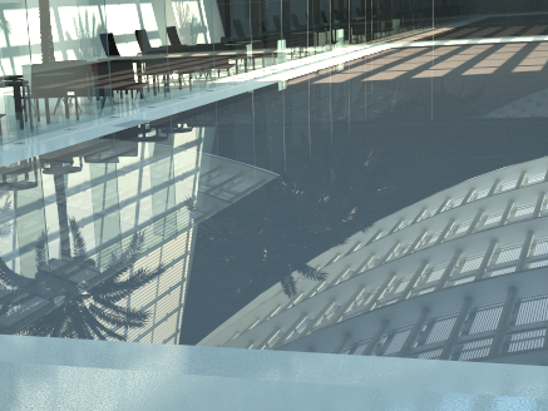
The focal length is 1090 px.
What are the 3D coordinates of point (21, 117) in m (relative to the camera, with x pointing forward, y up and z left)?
(16.01, 1.30, 3.69)

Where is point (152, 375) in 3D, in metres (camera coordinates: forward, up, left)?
(5.24, -0.82, 0.59)

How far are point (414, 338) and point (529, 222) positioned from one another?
10.6 ft

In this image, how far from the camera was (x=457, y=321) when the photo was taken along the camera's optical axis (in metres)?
6.17

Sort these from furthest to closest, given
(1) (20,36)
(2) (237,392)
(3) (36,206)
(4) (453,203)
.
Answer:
(1) (20,36) > (3) (36,206) > (4) (453,203) > (2) (237,392)

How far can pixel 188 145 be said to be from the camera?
14.7 m

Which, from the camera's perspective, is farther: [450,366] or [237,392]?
[450,366]

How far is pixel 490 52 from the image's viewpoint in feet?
110

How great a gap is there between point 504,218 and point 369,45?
1292 inches

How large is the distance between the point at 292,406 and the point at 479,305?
206cm

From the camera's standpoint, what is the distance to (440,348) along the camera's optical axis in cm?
568

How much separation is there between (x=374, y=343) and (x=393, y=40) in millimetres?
36654

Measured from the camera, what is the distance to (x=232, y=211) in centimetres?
980

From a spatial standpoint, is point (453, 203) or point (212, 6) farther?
point (212, 6)

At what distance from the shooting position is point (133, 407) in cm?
479

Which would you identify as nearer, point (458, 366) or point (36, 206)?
point (458, 366)

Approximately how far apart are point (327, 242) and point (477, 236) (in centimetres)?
109

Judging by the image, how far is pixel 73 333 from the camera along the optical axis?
6.13 meters

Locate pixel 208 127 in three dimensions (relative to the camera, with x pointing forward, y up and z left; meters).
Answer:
(16.87, 1.17, 1.00)

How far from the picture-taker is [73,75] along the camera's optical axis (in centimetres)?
1768

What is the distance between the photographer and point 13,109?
1576 centimetres

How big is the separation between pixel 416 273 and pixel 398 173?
4.32 m

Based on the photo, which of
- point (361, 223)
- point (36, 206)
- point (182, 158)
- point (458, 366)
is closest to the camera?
point (458, 366)
